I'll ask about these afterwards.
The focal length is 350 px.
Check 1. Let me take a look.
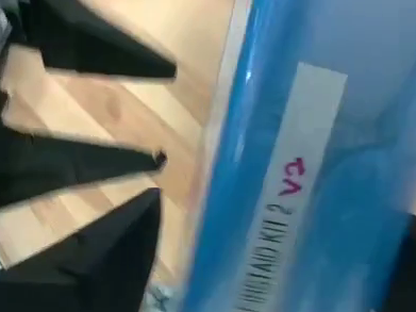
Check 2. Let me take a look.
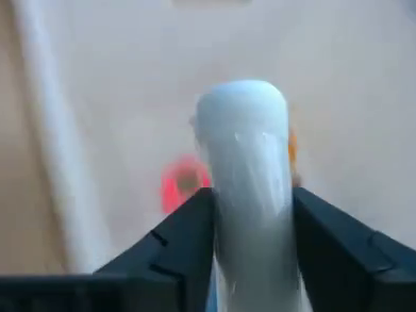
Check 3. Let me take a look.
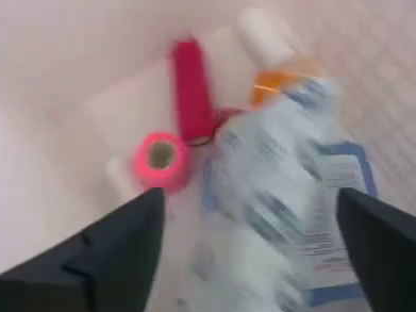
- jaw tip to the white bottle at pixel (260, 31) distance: 13 inches
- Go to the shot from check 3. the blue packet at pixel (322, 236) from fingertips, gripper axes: 3 inches to the right, 5 inches down and 6 inches forward
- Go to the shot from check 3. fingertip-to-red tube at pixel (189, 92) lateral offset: 2 inches to the left
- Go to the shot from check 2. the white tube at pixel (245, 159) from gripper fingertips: 1 inch
